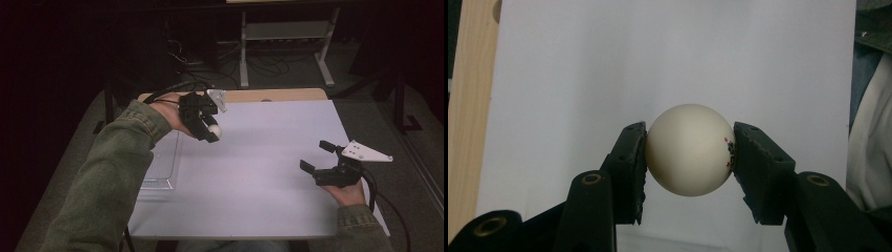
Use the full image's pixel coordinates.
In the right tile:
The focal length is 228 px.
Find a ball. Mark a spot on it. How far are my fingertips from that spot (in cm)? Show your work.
Where the fingertips would meet: pixel (689, 140), depth ≈ 11.4 cm
Ball: pixel (689, 150), depth ≈ 7.8 cm
Forward = object depth - fingertip depth = 7.8 - 11.4 = -3.6 cm
Right of the fingertips ≈ -0.3 cm
Down from the fingertips ≈ 0.1 cm
Total distance = √(forward² + right² + down²) = √((-3.6)² + (-0.3)² + 0.1²) = 3.6 cm
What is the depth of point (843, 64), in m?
0.283
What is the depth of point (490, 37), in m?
0.374
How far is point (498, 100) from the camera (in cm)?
34.7
